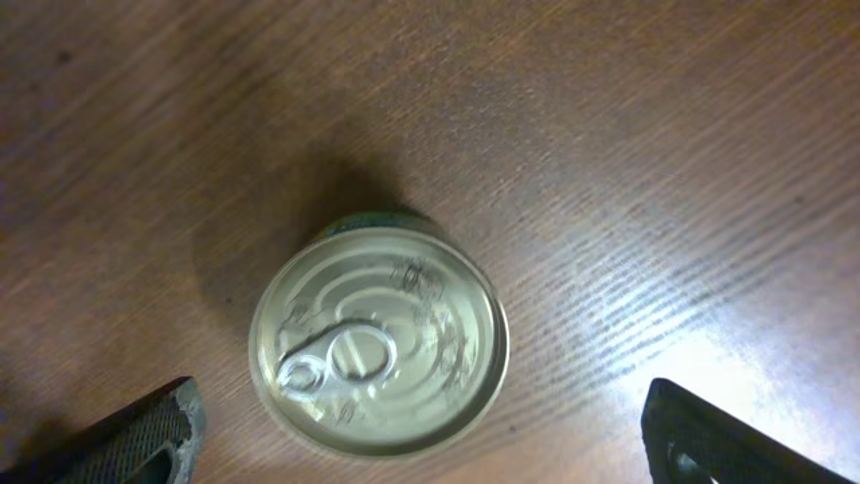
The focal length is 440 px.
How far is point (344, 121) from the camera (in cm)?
14.3
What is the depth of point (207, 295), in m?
0.153
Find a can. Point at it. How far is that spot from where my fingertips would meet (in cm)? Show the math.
Where the fingertips would meet: at (425, 400), depth ≈ 9.5 cm
Can: at (378, 340), depth ≈ 12.9 cm
Ahead = object depth − fingertip depth = 12.9 − 9.5 = 3.4 cm
Right of the fingertips ≈ -1.4 cm
Down from the fingertips ≈ -0.5 cm
Straight-line distance = √(ahead² + right² + down²) = √(3.4² + (-1.4)² + (-0.5)²) = 3.7 cm
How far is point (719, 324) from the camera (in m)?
0.175
